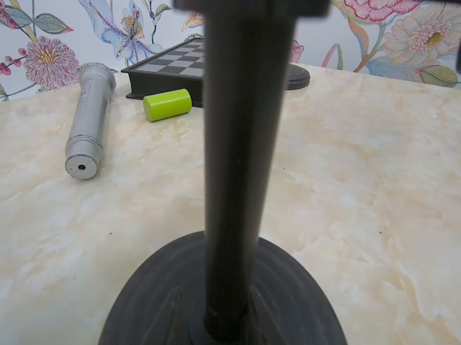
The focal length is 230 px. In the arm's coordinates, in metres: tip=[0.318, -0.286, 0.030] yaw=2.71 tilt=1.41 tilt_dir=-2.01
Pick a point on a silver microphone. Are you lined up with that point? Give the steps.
Silver microphone: pixel (88, 113)
Going straight down, the gripper lands at: (215, 302)
Gap right in the picture ~ -0.136 m
Gap up in the picture ~ 0.192 m
Picture right, in the arm's axes = (cos(yaw), sin(yaw)) = (cos(2.71), sin(2.71)) = (-0.908, 0.418)
Picture up, in the arm's axes = (-sin(yaw), cos(yaw)) = (-0.418, -0.908)
Move = gap right * picture right + gap up * picture up = -0.136 * (-0.908, 0.418) + 0.192 * (-0.418, -0.908) = (0.043, -0.231) m
Target = tip + move = (0.318, -0.286) + (0.043, -0.231) = (0.361, -0.517) m
Distance to move = sqrt(0.043**2 + (-0.231)**2) = 0.235 m
Lined up (within 0.02 m)? 0.235 >= 0.02, so no
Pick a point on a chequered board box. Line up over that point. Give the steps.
Chequered board box: pixel (173, 62)
Going straight down, the gripper lands at: (215, 302)
Gap right in the picture ~ -0.068 m
Gap up in the picture ~ 0.372 m
Picture right, in the arm's axes = (cos(yaw), sin(yaw)) = (cos(2.71), sin(2.71)) = (-0.908, 0.418)
Picture up, in the arm's axes = (-sin(yaw), cos(yaw)) = (-0.418, -0.908)
Move = gap right * picture right + gap up * picture up = -0.068 * (-0.908, 0.418) + 0.372 * (-0.418, -0.908) = (-0.094, -0.366) m
Target = tip + move = (0.318, -0.286) + (-0.094, -0.366) = (0.224, -0.652) m
Distance to move = sqrt((-0.094)**2 + (-0.366)**2) = 0.378 m
Lined up before the move (within 0.02 m)? 0.378 >= 0.02, so no
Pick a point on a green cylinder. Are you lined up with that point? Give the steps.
Green cylinder: pixel (167, 104)
Going straight down, the gripper lands at: (215, 302)
Gap right in the picture ~ -0.060 m
Gap up in the picture ~ 0.244 m
Picture right, in the arm's axes = (cos(yaw), sin(yaw)) = (cos(2.71), sin(2.71)) = (-0.908, 0.418)
Picture up, in the arm's axes = (-sin(yaw), cos(yaw)) = (-0.418, -0.908)
Move = gap right * picture right + gap up * picture up = -0.060 * (-0.908, 0.418) + 0.244 * (-0.418, -0.908) = (-0.048, -0.247) m
Target = tip + move = (0.318, -0.286) + (-0.048, -0.247) = (0.270, -0.533) m
Distance to move = sqrt((-0.048)**2 + (-0.247)**2) = 0.252 m
Lined up (within 0.02 m)? 0.252 >= 0.02, so no
